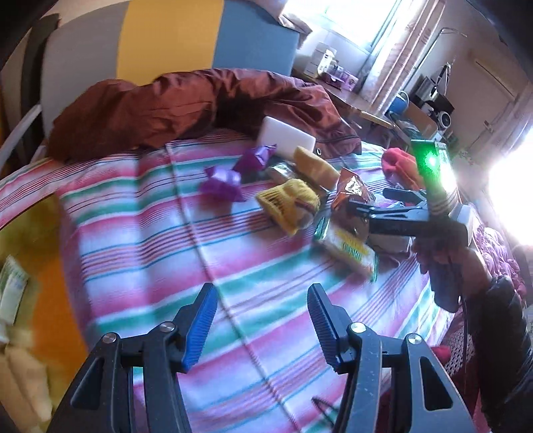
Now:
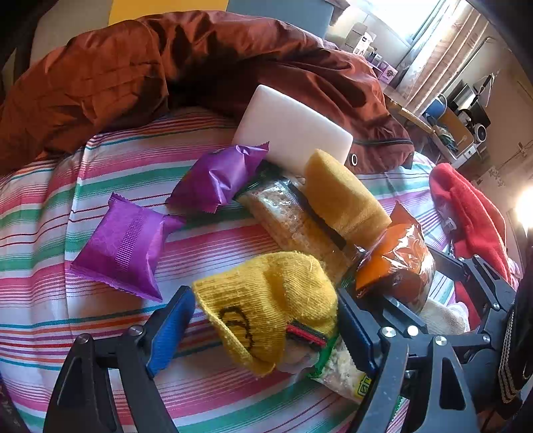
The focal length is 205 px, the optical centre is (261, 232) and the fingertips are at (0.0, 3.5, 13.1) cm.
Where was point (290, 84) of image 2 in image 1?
[279, 113]
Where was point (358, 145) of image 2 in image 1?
[321, 143]
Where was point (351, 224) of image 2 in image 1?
[318, 173]
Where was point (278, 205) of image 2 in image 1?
[284, 171]
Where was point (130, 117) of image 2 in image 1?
[192, 132]
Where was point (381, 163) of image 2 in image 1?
[337, 152]
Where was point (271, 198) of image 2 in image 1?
[280, 168]
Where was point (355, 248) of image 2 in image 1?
[323, 188]
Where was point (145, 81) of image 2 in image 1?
[203, 111]
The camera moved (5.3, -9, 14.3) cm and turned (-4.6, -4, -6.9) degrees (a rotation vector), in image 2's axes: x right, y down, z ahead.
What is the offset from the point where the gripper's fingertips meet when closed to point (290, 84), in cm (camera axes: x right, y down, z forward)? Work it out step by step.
In image 1: (279, 113)
Lens distortion: too large to triangulate
Estimated depth ≈ 15.7 cm
Right of the camera ≈ 2.7 cm
Down from the camera ≈ -14.2 cm
From the fingertips = (right, down, depth) - fingertips = (2.7, -14.2, 15.7) - (0.0, 3.5, 13.1) = (2.7, -17.7, 2.6) cm
Between the fingers? no
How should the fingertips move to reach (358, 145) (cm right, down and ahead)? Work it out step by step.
In image 1: (321, 143)
Lens distortion: too large to triangulate
Estimated depth ≈ 21.0 cm
Right of the camera ≈ 11.6 cm
Down from the camera ≈ -10.4 cm
From the fingertips = (right, down, depth) - fingertips = (11.6, -10.4, 21.0) - (0.0, 3.5, 13.1) = (11.6, -13.9, 7.9) cm
Between the fingers? no
